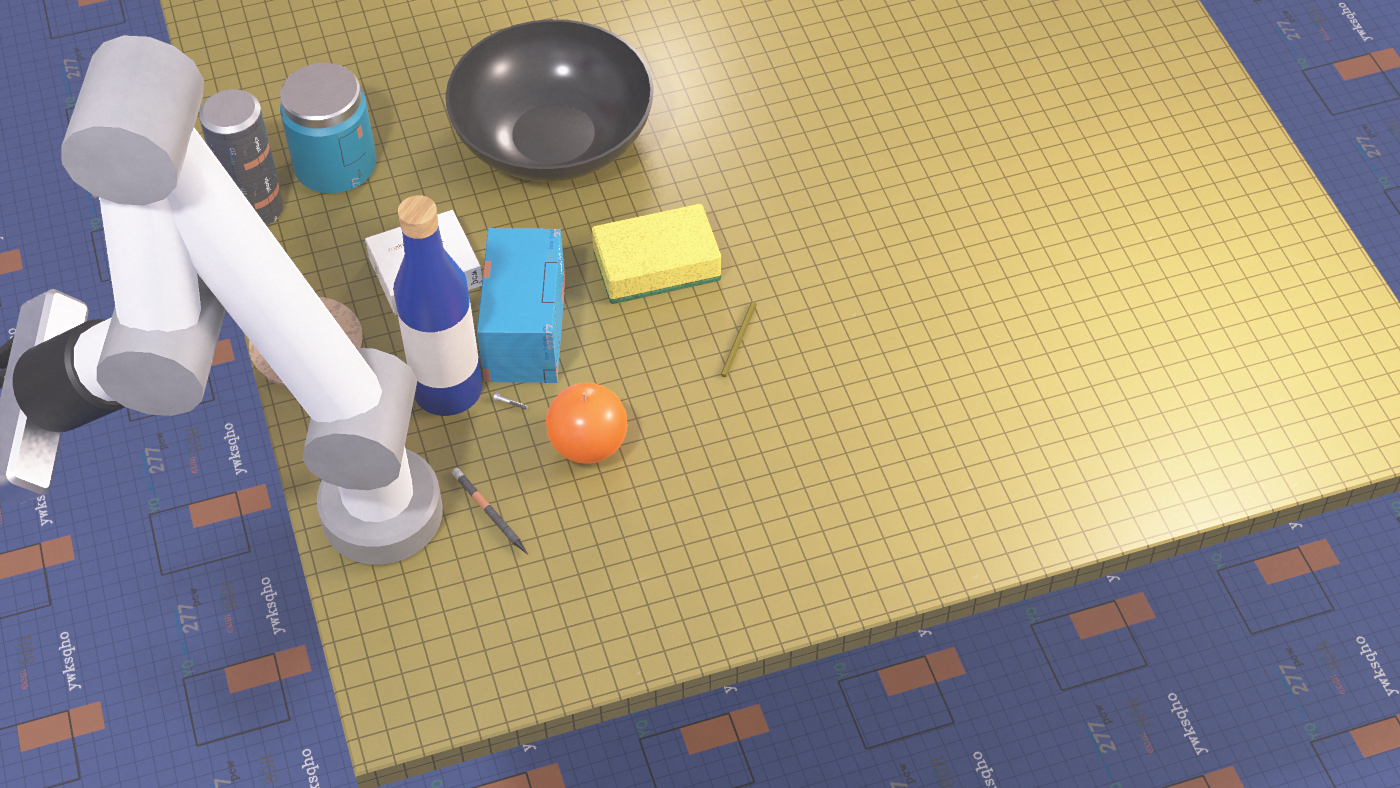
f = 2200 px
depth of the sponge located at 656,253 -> approximately 1.94 m
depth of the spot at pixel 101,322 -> approximately 1.62 m
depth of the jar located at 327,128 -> approximately 1.97 m
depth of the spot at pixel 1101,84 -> approximately 2.11 m
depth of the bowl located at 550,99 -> approximately 2.10 m
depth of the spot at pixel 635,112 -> approximately 2.06 m
